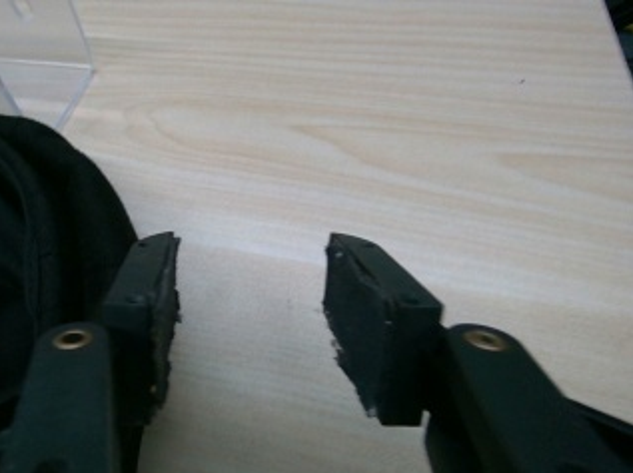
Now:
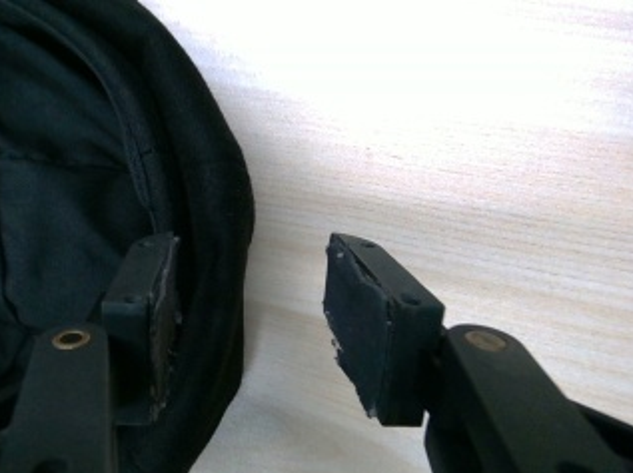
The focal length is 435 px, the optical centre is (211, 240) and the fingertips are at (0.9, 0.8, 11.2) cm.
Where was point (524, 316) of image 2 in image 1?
out of view
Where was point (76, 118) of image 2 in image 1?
out of view
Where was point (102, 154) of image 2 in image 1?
[4, 275]
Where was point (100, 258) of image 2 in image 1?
out of view
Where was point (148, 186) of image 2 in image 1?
[40, 289]
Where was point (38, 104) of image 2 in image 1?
out of view
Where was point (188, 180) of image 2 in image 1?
[88, 286]
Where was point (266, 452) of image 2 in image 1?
out of view
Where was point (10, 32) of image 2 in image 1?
out of view
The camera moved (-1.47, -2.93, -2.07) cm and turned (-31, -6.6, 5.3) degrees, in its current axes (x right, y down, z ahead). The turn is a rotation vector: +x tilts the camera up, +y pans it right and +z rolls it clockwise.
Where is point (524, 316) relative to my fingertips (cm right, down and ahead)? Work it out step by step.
In image 1: out of view, so can't triangulate
Depth ≈ 14.8 cm
Right of the camera ≈ 10.8 cm
Down from the camera ≈ 2.6 cm
From the fingertips = (right, down, depth) - fingertips = (10.8, 2.6, 14.8) - (0.9, 0.8, 11.2) = (9.9, 1.8, 3.6) cm
Would the fingertips close on that exact spot? no
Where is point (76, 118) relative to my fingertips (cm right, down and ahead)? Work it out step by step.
In image 1: out of view, so can't triangulate
Depth ≈ 15.4 cm
Right of the camera = (x - centre x) · depth / focal length = (76 - 211) · 15.4 / 435 = -4.8 cm
Down from the camera = (y - centre y) · depth / focal length = (118 - 240) · 15.4 / 435 = -4.3 cm
From the fingertips = (right, down, depth) - fingertips = (-4.8, -4.3, 15.4) - (0.9, 0.8, 11.2) = (-5.7, -5.1, 4.2) cm
Would the fingertips close on that exact spot? no
